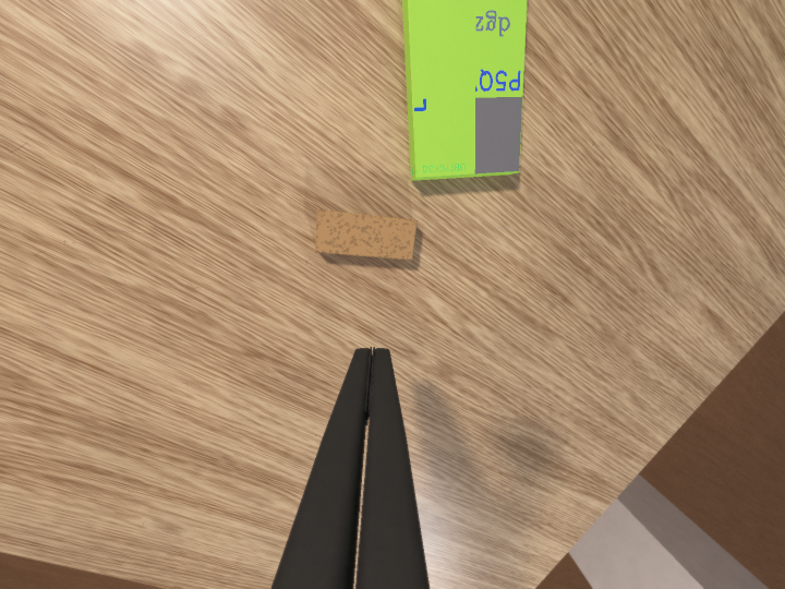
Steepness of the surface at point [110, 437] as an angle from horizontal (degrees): 0 deg
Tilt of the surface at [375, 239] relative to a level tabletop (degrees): 0 deg
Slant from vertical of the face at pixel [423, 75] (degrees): 90 deg
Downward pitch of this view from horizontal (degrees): 72 deg
